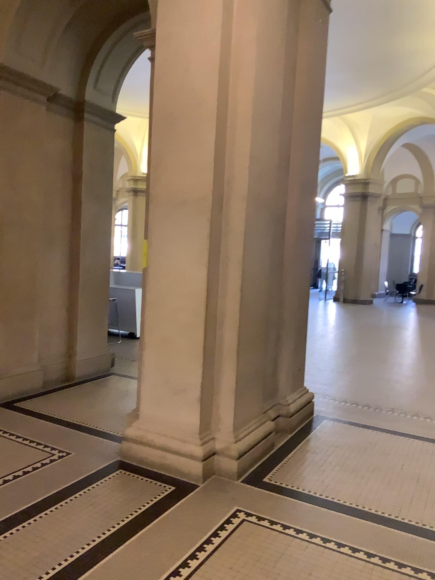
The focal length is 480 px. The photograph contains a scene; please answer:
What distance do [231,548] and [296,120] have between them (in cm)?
336

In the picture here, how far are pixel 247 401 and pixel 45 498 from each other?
61.5 inches

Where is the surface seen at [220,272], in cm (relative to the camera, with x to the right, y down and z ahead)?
(2, -8, 345)

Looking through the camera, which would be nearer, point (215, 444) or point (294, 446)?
point (215, 444)

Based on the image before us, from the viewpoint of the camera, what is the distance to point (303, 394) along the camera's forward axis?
15.4ft

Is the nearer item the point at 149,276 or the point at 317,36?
the point at 149,276

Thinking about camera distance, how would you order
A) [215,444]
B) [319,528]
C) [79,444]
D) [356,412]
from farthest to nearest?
[356,412]
[79,444]
[215,444]
[319,528]

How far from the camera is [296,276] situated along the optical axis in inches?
175

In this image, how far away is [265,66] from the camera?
11.3ft

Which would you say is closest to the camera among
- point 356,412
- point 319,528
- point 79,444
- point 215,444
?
point 319,528

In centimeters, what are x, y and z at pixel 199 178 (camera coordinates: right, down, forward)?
(-12, -73, 334)

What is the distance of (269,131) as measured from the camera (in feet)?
11.7

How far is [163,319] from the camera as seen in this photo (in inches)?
139

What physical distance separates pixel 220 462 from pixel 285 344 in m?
1.35

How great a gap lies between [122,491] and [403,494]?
74.5 inches

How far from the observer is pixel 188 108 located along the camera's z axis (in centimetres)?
336

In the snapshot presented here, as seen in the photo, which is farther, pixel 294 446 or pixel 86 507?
pixel 294 446

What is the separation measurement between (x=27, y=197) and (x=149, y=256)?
2.07 m

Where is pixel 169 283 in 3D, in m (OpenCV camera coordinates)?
(-0.34, 0.00, 3.48)

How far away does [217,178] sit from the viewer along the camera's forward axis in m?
3.42

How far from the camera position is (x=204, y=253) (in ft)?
11.0

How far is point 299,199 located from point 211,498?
2613mm

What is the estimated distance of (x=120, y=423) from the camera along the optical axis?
425cm
